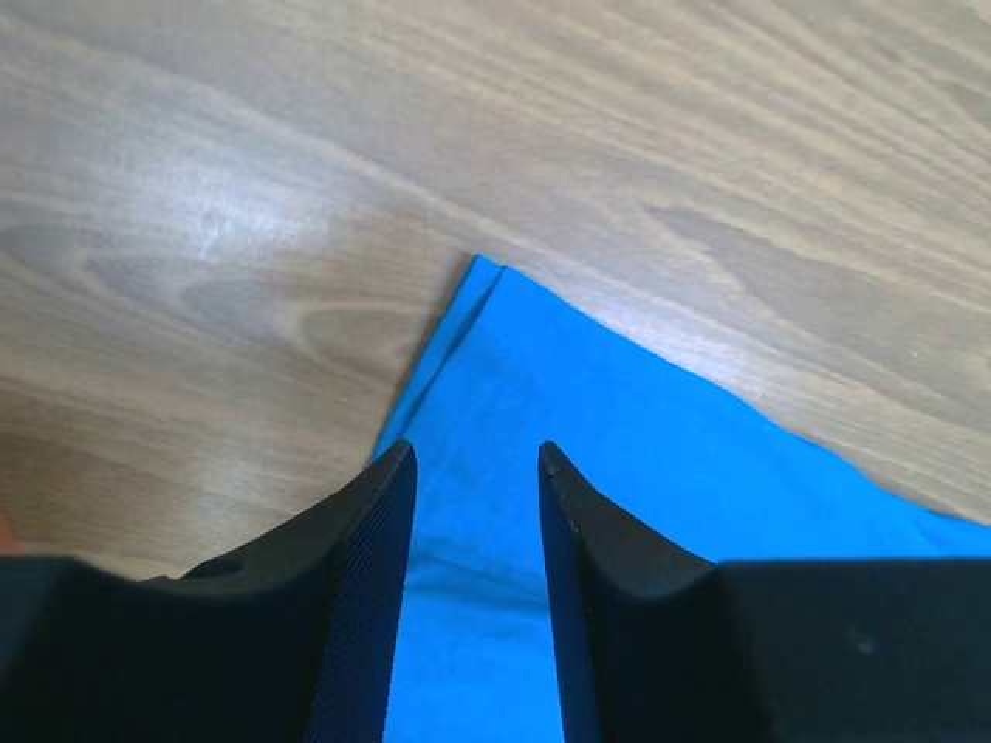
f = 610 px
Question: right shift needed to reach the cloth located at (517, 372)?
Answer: yes

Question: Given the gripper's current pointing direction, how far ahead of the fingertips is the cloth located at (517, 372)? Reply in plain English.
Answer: The cloth located at (517, 372): 5.9 centimetres.

